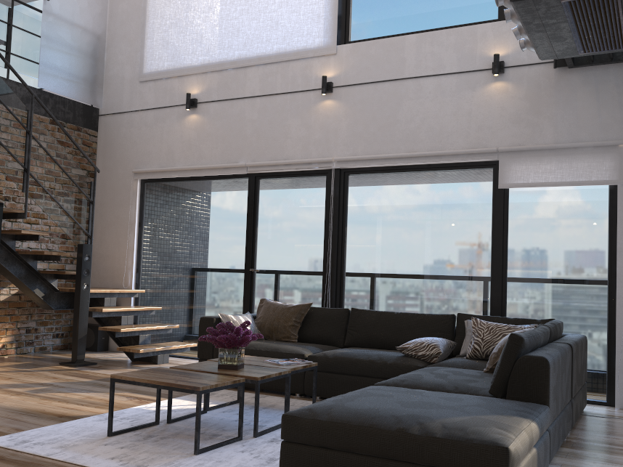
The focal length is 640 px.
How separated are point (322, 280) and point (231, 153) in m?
1.75

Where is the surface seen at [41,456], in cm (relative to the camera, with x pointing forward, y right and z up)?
(324, -136, -112)

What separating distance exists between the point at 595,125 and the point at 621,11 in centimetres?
194

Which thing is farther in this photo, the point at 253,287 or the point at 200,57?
the point at 200,57

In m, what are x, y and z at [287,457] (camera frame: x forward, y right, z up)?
(2.80, -0.10, -0.98)

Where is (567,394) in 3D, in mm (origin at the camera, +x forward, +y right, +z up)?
(3901, 1570, -989)

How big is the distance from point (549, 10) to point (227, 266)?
4.44 metres

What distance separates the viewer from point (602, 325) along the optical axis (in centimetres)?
523

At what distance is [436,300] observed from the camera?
233 inches

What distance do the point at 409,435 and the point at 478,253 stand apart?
11.3ft

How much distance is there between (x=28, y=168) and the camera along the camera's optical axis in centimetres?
600

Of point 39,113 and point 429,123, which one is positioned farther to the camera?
point 39,113

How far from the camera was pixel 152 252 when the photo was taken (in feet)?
24.8

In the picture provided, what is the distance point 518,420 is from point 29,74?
6620mm

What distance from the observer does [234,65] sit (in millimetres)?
7112

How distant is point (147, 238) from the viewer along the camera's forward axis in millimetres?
7619

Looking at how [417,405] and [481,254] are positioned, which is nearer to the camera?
[417,405]

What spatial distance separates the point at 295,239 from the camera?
668cm

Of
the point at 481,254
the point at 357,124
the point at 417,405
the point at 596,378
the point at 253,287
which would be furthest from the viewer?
the point at 253,287

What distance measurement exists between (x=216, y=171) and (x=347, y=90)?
1733 millimetres

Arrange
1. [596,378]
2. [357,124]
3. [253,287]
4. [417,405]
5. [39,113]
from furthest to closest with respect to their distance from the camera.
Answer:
[39,113] > [253,287] > [357,124] > [596,378] > [417,405]

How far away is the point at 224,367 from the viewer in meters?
4.02

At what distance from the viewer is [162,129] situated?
755cm
